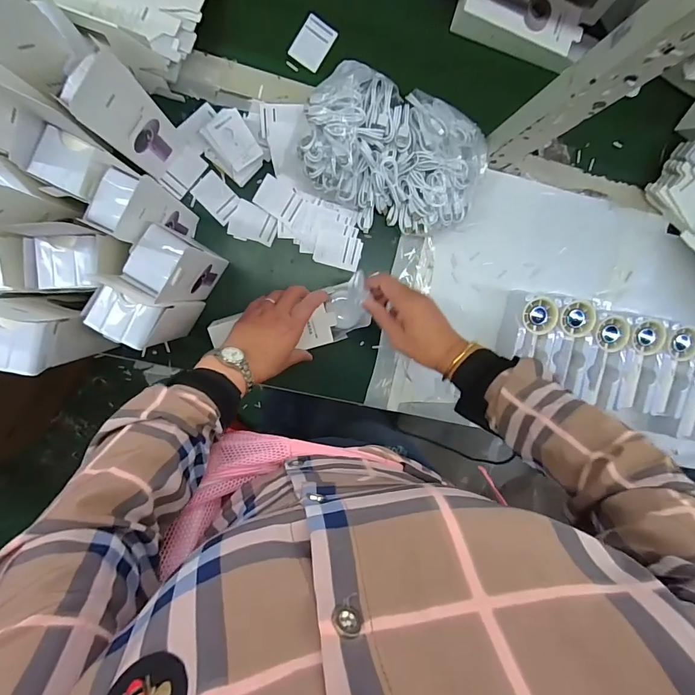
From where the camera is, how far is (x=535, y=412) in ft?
1.303

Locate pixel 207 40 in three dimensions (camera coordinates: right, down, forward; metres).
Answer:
(-0.190, -0.417, 0.552)

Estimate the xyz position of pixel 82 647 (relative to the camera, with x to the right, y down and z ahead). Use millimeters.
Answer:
(-135, 154, 208)

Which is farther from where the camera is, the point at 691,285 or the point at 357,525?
the point at 691,285

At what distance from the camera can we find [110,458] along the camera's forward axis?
327 mm

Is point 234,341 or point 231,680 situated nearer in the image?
point 231,680

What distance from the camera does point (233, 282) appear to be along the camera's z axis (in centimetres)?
62.3

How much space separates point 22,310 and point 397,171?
0.475 m

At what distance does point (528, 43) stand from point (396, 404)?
22.20 inches

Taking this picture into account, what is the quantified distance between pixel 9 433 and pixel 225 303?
842 millimetres

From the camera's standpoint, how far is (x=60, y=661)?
19.8 cm

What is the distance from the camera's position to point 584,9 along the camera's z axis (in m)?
0.599

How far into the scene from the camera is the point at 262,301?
1.809ft

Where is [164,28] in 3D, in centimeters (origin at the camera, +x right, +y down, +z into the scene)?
(-23.2, -40.4, 51.5)

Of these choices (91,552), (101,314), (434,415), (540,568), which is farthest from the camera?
(434,415)

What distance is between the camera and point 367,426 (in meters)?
0.680

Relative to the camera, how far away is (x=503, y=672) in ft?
0.502

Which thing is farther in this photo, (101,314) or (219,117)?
(219,117)

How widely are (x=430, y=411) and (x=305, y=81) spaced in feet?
1.779

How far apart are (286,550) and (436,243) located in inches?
21.26

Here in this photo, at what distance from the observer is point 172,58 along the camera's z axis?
513 mm

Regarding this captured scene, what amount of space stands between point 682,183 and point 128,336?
829 mm

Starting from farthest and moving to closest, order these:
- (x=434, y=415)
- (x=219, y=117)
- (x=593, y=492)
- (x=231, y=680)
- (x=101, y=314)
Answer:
(x=434, y=415)
(x=219, y=117)
(x=101, y=314)
(x=593, y=492)
(x=231, y=680)
